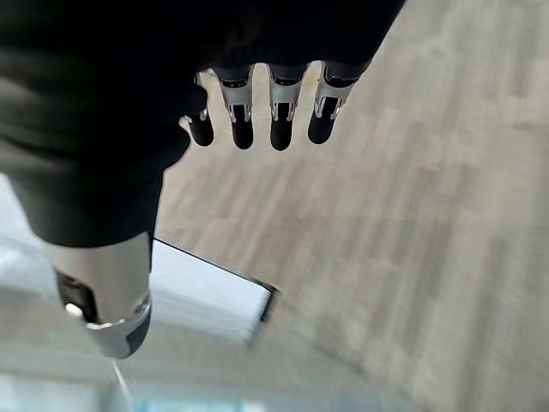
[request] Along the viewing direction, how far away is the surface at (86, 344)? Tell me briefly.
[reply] Close to 0.271 metres.
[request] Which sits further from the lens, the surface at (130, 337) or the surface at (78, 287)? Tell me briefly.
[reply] The surface at (130, 337) is the farther one.
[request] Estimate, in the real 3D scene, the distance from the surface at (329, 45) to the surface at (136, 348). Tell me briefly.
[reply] My estimate is 0.127 metres.
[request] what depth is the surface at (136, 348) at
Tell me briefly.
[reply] 0.115 metres from the camera.
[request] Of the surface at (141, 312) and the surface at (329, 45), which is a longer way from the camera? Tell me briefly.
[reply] The surface at (141, 312) sits farther back.
